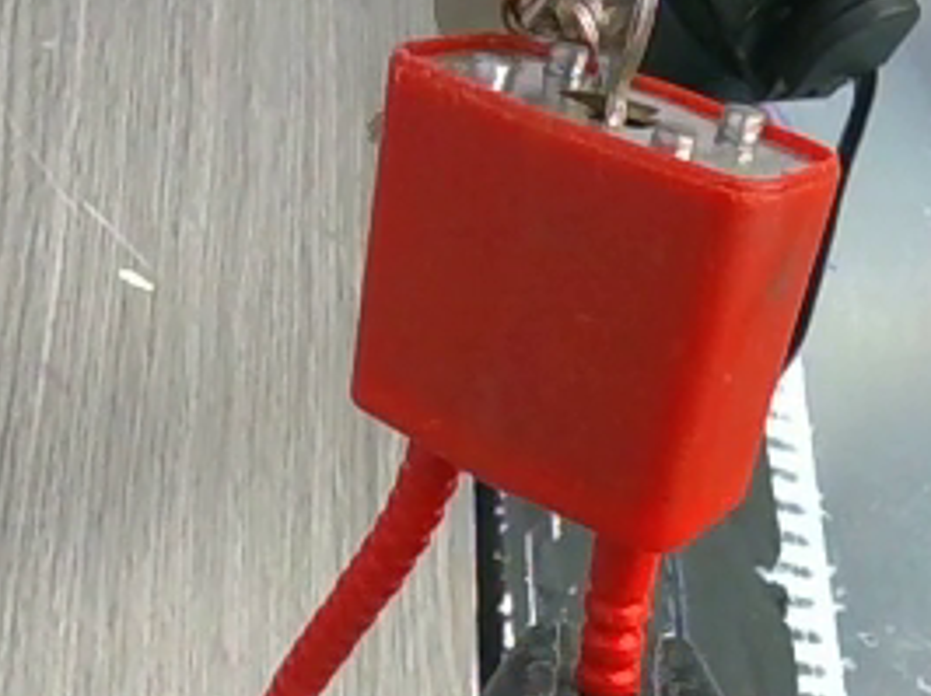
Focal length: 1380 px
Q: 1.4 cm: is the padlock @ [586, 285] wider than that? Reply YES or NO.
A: YES
